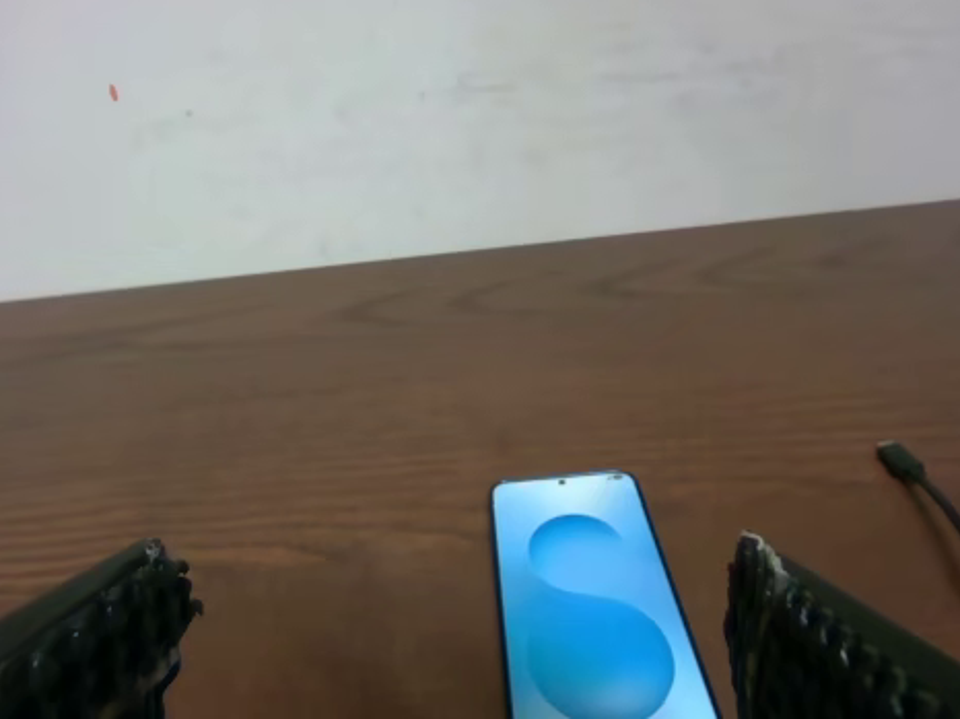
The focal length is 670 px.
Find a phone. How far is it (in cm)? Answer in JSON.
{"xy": [602, 660], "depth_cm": 25.3}
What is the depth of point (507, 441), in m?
0.381
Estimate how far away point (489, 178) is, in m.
0.587
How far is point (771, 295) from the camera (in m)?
0.508
